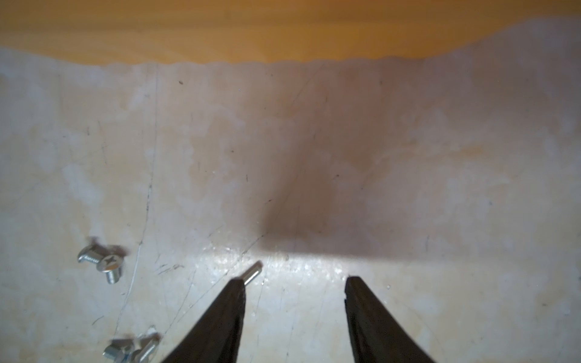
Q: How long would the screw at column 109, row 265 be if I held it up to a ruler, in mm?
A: Roughly 14 mm
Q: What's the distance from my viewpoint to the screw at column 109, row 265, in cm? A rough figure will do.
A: Roughly 12 cm
